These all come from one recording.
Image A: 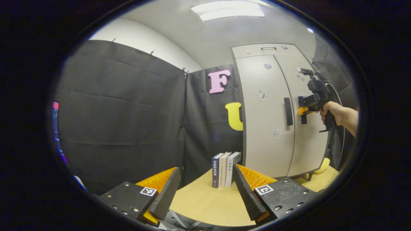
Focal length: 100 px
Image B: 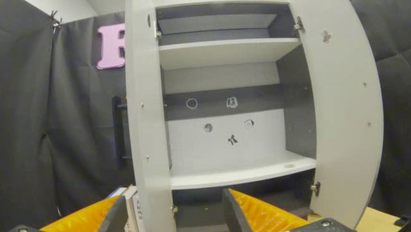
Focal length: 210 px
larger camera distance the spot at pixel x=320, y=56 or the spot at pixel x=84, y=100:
the spot at pixel x=84, y=100
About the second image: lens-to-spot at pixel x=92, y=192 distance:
85.7 centimeters
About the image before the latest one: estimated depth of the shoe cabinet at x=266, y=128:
45.7 centimeters
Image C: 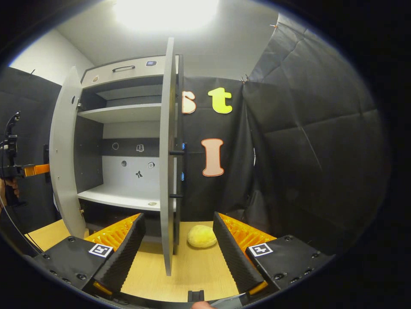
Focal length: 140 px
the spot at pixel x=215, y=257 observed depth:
10.6 centimeters
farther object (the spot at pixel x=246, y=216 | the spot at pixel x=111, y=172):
the spot at pixel x=246, y=216
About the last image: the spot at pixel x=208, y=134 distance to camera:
20.7 centimeters
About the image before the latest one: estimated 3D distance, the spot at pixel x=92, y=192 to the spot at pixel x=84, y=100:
54.2 centimeters
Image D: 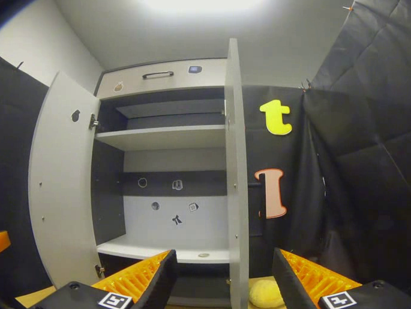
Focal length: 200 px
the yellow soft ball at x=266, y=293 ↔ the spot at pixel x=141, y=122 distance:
19.3 centimeters
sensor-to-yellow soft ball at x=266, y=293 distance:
10.5 centimeters
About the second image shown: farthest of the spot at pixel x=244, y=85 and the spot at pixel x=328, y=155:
the spot at pixel x=244, y=85
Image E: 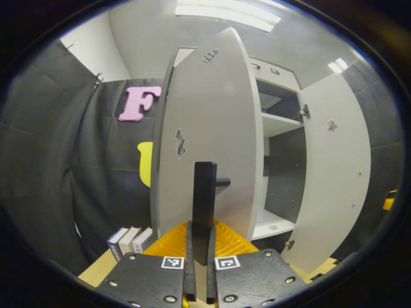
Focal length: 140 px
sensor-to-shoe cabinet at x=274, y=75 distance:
29.0 centimeters
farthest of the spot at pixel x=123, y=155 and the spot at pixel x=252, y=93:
the spot at pixel x=123, y=155
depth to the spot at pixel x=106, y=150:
46.2 centimeters
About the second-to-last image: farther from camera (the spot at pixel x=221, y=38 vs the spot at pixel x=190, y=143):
the spot at pixel x=221, y=38
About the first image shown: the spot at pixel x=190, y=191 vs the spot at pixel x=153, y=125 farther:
the spot at pixel x=153, y=125
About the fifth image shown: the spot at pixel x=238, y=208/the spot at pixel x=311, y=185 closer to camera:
the spot at pixel x=238, y=208
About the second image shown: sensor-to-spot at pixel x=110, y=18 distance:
79.1 centimeters
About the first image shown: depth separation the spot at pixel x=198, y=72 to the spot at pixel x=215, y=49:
63.3 centimeters
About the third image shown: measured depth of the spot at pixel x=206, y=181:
21.0 centimeters
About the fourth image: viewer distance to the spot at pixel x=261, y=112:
22.3 centimeters
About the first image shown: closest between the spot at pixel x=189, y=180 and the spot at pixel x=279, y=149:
the spot at pixel x=279, y=149
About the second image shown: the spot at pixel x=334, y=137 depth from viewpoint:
43.6 centimeters
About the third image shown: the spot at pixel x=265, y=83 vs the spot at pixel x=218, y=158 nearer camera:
the spot at pixel x=265, y=83
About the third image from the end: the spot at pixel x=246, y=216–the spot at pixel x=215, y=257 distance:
11.2 centimeters
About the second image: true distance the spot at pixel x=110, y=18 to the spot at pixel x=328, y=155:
108.0 centimeters
